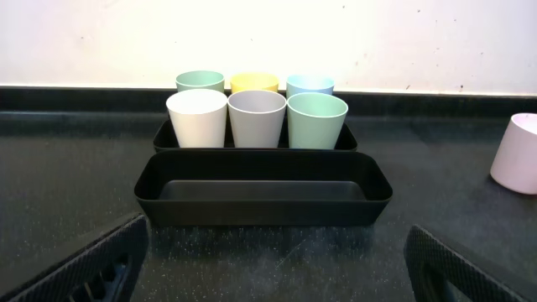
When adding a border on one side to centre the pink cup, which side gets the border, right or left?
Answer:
right
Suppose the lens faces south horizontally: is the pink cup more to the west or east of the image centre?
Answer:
west
